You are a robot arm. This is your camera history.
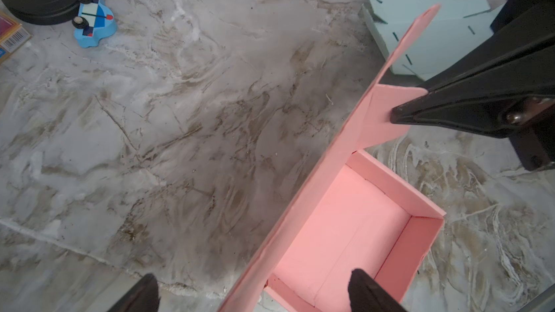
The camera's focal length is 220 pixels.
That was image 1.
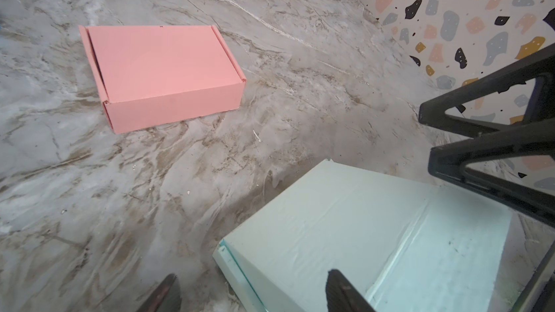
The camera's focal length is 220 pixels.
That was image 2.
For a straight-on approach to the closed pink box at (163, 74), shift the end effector 9.2 centimetres to the left and 5.7 centimetres up.
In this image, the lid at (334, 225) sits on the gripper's right.
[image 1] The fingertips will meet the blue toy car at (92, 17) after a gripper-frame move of 20.4 centimetres to the left, 11.1 centimetres up and 27.7 centimetres forward.
